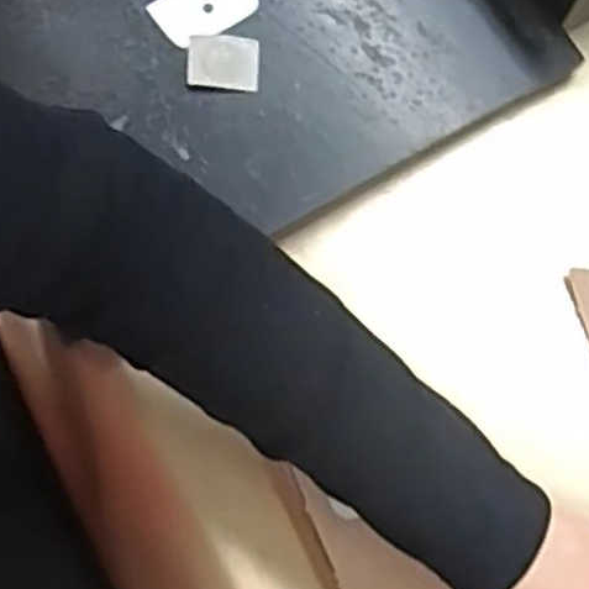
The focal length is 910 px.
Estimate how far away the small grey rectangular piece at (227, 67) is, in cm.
46.4
